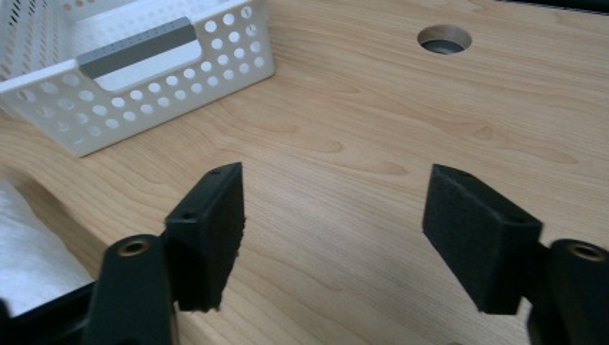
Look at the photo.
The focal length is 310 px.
Q1. Find the depth of the towel near (x=33, y=252).
A1. About 0.176 meters.

Q2. Give the 3D distance separating the towel near (x=33, y=252) and the spot at pixel (x=42, y=206).
A2. Estimated: 0.083 meters.

Q3. Find the distance between the spot at pixel (x=484, y=29) and the spot at pixel (x=86, y=95).
A3. Approximately 0.355 meters.

Q4. how about the spot at pixel (x=484, y=29), is it farther than 0.4 meters from the camera
A4. nope

Q5. Is the camera closer to the spot at pixel (x=50, y=74) than to the spot at pixel (x=457, y=213)?
A5. nope

Q6. From the camera's point of view, is the spot at pixel (x=131, y=252) or the spot at pixel (x=16, y=224) farther away?
A6. Farther: the spot at pixel (x=16, y=224)

